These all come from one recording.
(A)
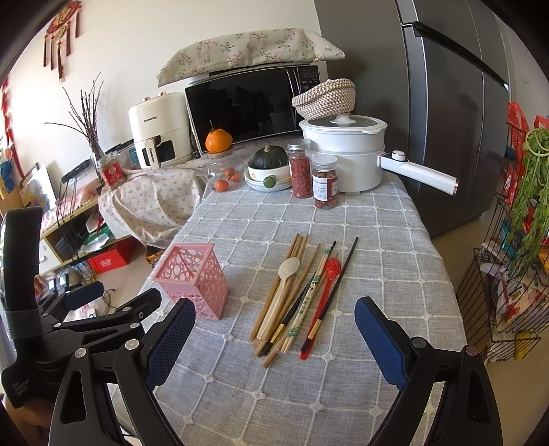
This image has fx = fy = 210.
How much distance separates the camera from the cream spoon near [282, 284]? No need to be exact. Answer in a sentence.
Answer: Along the camera's viewing axis, the cream spoon near [282, 284] is 33 centimeters out.
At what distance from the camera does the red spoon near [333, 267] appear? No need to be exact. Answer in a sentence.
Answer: Relative to the camera, the red spoon near [333, 267] sits at a depth of 34 centimeters.
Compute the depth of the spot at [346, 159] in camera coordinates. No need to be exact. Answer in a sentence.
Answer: The z-distance from the camera to the spot at [346, 159] is 44 centimeters.
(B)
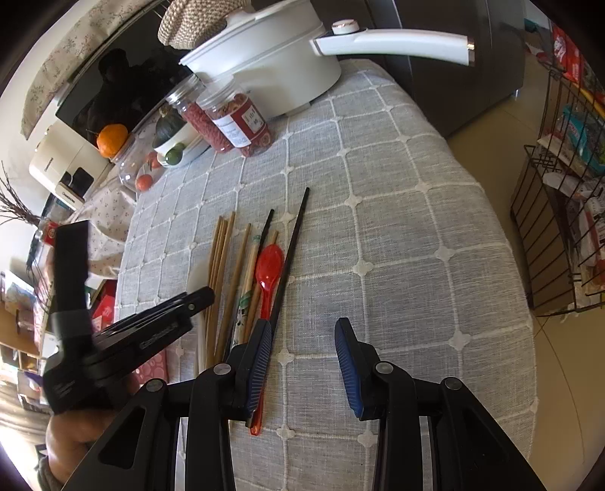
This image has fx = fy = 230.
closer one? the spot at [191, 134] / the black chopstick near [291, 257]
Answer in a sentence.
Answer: Between the spot at [191, 134] and the black chopstick near [291, 257], the one closer to the camera is the black chopstick near [291, 257].
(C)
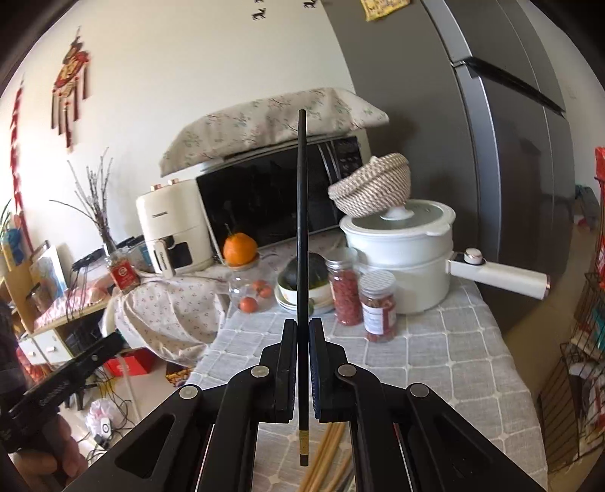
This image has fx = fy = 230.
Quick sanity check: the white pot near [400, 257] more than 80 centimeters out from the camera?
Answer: No.
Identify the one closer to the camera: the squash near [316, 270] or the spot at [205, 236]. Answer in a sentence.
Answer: Of the squash near [316, 270] and the spot at [205, 236], the shallower in depth is the squash near [316, 270].
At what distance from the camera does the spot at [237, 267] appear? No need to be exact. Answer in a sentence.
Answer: Relative to the camera, the spot at [237, 267] sits at a depth of 53 centimeters.
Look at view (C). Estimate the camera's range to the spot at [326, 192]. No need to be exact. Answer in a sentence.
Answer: The distance between the lens and the spot at [326, 192] is 60 centimeters.
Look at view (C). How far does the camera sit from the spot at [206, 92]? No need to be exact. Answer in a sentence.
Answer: Relative to the camera, the spot at [206, 92] sits at a depth of 66 centimeters.
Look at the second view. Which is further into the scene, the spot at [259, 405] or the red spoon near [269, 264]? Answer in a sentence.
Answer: Comparing the red spoon near [269, 264] and the spot at [259, 405], the more distant object is the red spoon near [269, 264].
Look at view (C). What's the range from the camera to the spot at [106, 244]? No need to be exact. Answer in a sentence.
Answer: The camera sees the spot at [106, 244] at a depth of 73 centimeters.
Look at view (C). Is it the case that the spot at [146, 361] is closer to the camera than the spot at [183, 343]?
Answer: No.
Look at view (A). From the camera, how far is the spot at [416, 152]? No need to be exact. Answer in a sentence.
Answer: The spot at [416, 152] has a depth from the camera of 49 centimeters.
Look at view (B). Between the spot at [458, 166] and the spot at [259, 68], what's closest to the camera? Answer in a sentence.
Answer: Looking at the spot at [458, 166] and the spot at [259, 68], the camera sits closer to the spot at [458, 166].
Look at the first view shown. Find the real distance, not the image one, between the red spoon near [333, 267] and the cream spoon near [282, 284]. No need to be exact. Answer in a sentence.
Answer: The 3D distance between the red spoon near [333, 267] and the cream spoon near [282, 284] comes to 9 centimeters.
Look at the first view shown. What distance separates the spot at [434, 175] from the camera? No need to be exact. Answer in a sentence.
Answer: The camera sees the spot at [434, 175] at a depth of 35 centimeters.
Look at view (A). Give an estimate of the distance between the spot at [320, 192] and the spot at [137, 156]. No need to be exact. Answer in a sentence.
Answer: A string stretched from the spot at [320, 192] to the spot at [137, 156] would measure 74 centimeters.
